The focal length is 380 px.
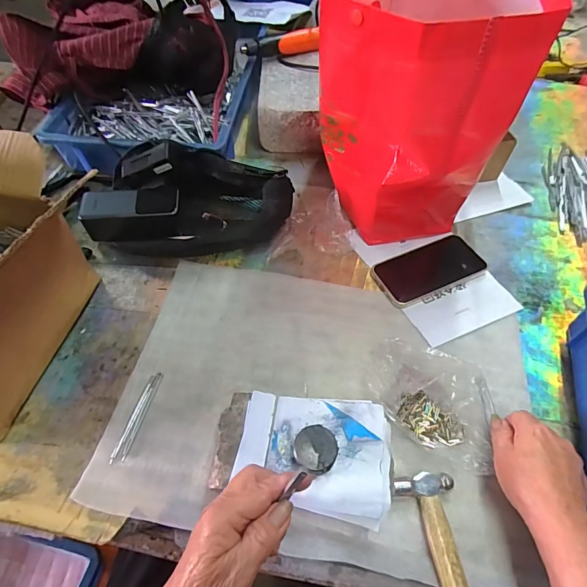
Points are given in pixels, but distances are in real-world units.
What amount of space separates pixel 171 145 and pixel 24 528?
46.0cm

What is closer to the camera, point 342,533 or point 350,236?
point 342,533

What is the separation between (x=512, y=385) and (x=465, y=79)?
32.0 cm

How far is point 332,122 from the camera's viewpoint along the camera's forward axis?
48.4 centimetres

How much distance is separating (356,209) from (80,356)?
1.322 ft

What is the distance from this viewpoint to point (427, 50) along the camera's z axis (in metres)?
0.328

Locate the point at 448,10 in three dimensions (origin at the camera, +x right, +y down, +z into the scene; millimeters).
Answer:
(201, -365, 495)

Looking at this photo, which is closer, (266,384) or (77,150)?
(266,384)

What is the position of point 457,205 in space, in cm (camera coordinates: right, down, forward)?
(23.2, -12.5, 54.1)

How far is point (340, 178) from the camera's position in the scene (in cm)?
54.9

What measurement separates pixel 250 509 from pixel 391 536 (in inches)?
6.27

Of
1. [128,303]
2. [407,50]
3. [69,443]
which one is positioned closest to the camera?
[407,50]

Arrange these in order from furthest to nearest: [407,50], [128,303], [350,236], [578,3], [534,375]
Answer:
1. [578,3]
2. [350,236]
3. [128,303]
4. [534,375]
5. [407,50]

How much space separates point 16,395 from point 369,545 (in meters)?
0.371

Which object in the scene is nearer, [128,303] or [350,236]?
[128,303]

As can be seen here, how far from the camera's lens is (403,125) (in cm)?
40.6

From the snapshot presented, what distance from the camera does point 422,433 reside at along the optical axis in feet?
1.313

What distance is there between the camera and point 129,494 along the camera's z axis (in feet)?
1.178

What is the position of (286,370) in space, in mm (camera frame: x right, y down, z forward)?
(-8, 88, 438)

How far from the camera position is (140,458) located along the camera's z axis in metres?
0.384

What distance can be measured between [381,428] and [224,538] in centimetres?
16.9

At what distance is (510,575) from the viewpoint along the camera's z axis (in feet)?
1.075

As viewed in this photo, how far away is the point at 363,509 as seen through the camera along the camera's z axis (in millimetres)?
325
